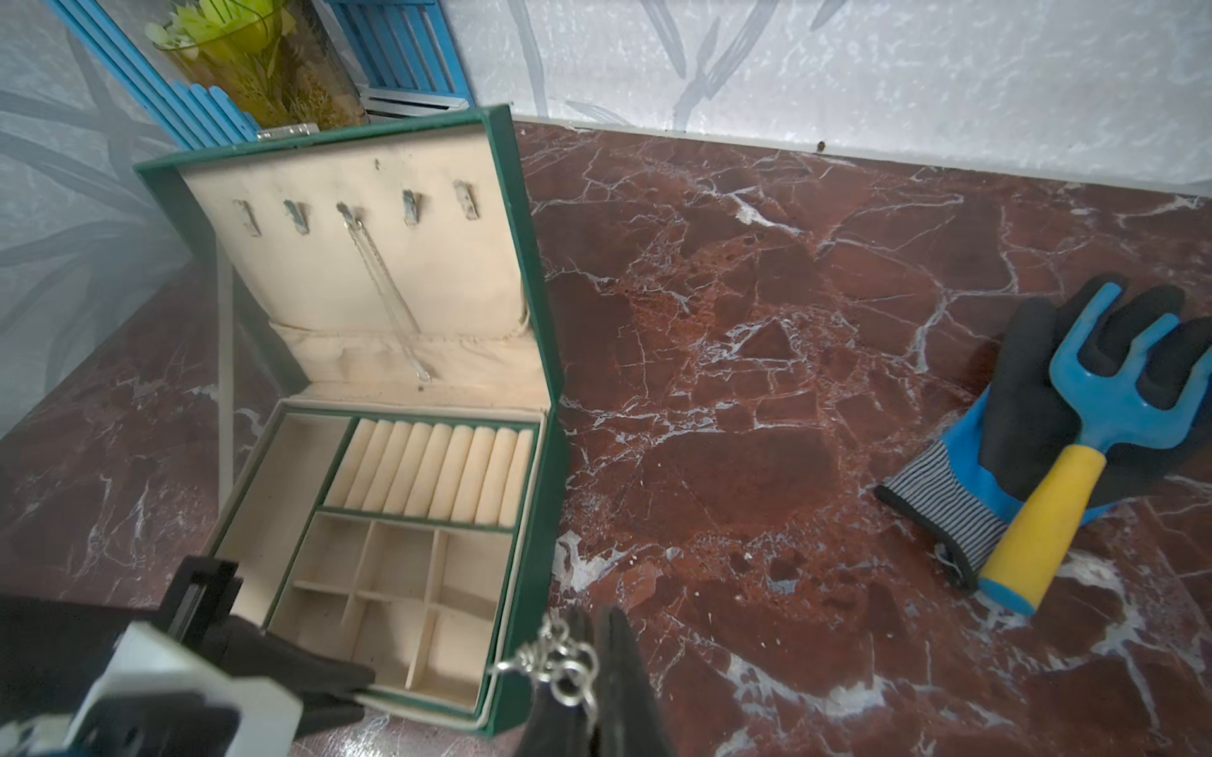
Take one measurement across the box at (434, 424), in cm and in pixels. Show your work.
Physical size ≈ 22.8 cm
Edges: (248, 459), (557, 401)
Size in the image = √((557 - 248)² + (459 - 401)²) = 314 px
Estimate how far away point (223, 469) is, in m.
0.396
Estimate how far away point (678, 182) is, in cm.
47.0
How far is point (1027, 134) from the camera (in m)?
0.400
